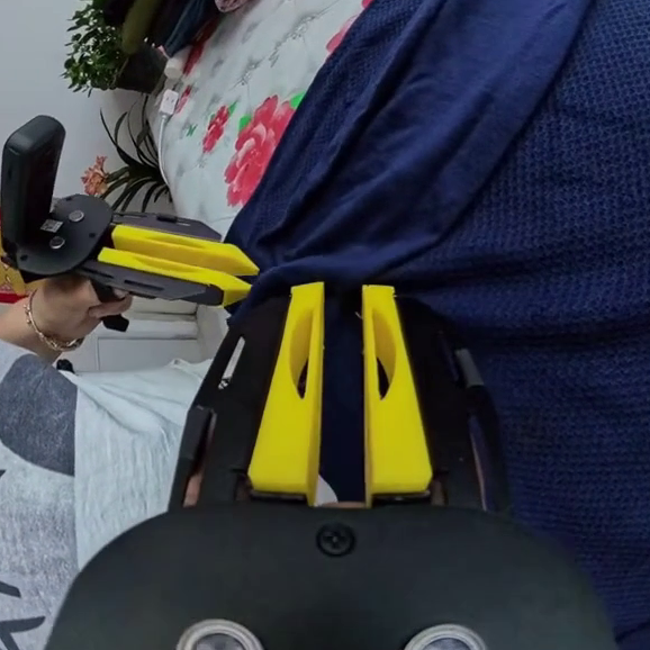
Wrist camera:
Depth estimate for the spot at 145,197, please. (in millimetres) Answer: It's about 1323 mm away.
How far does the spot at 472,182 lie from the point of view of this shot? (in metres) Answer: It's 0.128 m away.
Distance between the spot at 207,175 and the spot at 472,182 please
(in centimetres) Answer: Somewhere around 35.4 cm.
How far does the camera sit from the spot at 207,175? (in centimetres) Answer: I'd say 36.8 cm.
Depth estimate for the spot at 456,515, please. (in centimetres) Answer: It's roughly 4.9 cm from the lens.
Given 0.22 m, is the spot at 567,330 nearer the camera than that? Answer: Yes
